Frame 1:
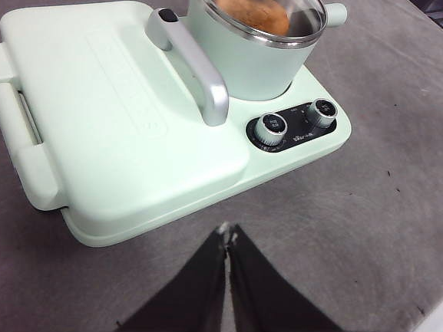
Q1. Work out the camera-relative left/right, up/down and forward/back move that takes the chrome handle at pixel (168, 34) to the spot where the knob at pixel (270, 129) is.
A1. right 105 millimetres, down 94 millimetres, forward 26 millimetres

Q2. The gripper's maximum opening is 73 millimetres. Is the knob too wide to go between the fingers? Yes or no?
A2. no

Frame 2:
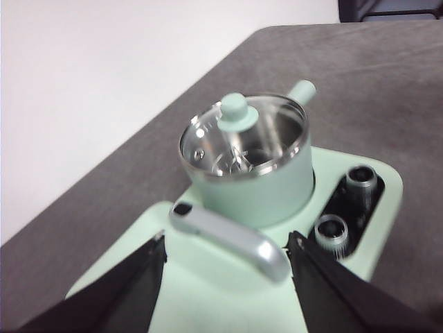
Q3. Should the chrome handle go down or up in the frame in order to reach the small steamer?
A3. up

